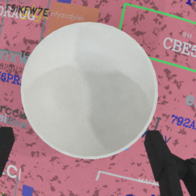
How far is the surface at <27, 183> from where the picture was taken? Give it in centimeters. From where the picture was taken, the surface at <27, 183> is about 26.3cm away.
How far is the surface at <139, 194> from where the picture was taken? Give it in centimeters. From where the picture was taken, the surface at <139, 194> is about 25.3cm away.
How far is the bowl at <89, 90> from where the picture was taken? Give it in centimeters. From where the picture was taken, the bowl at <89, 90> is about 23.3cm away.
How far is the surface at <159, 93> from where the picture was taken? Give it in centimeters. From where the picture was taken, the surface at <159, 93> is about 23.2cm away.
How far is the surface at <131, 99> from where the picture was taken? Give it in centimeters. From where the picture was taken, the surface at <131, 99> is about 22.4cm away.
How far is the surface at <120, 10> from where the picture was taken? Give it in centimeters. From where the picture was taken, the surface at <120, 10> is about 22.0cm away.
